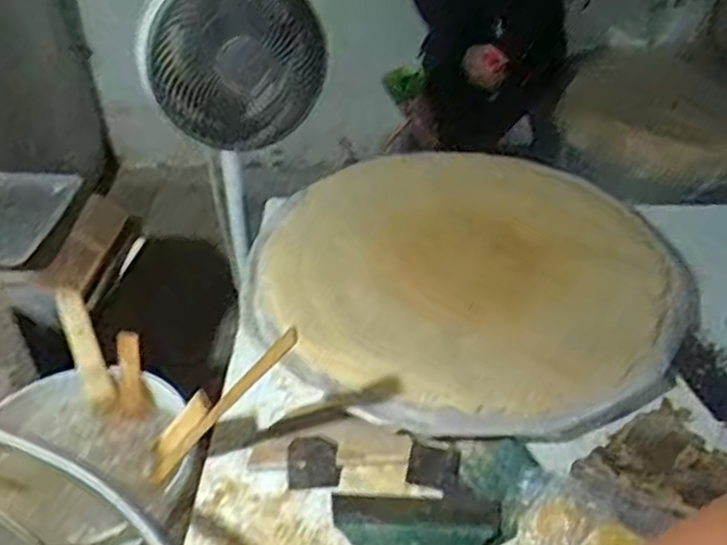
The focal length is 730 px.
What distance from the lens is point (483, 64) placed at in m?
1.77

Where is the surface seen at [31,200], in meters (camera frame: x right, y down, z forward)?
(-0.692, -0.150, 1.537)

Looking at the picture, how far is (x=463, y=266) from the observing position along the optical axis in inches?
43.66

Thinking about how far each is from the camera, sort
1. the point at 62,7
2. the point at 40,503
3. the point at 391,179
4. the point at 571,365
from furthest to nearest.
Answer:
1. the point at 62,7
2. the point at 391,179
3. the point at 571,365
4. the point at 40,503

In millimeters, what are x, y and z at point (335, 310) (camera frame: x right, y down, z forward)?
(-41, 56, 1062)

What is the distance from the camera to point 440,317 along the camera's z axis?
3.444 ft

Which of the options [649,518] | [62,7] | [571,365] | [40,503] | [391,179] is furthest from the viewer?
[62,7]

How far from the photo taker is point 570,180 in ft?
4.50

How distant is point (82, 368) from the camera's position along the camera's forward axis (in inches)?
40.13

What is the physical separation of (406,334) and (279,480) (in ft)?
0.91

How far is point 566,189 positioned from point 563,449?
549 mm

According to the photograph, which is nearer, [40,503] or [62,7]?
[40,503]

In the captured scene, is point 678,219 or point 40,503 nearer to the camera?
point 40,503

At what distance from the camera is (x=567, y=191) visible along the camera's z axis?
52.28 inches

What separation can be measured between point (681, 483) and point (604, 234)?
0.51 metres

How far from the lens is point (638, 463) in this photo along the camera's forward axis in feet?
2.90

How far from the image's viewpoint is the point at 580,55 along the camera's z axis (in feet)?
6.45

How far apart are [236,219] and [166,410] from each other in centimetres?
52.0

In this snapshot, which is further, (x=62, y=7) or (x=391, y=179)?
(x=62, y=7)

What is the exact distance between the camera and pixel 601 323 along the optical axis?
3.574 feet

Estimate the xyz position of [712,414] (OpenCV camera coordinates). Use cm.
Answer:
(47.8, 19.5, 98.2)

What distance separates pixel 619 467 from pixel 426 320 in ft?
1.07

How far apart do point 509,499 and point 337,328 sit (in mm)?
338
